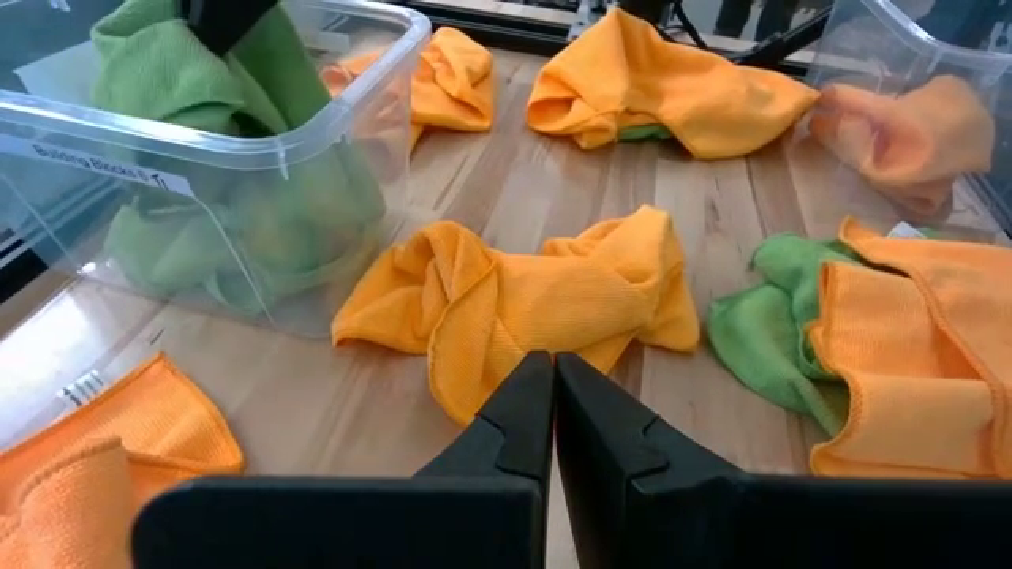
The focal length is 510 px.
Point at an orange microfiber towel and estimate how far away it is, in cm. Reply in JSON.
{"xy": [454, 301], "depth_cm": 29.8}
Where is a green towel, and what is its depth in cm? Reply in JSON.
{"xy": [279, 229], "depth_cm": 26.3}
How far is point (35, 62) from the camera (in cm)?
32.1
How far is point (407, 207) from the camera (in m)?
0.420
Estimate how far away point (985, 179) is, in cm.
43.2
